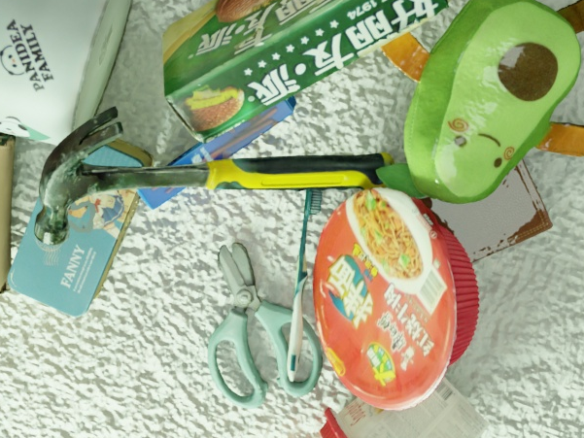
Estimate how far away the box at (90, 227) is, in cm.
85.8
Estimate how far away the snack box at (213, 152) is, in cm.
81.7
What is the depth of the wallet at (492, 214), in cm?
82.9
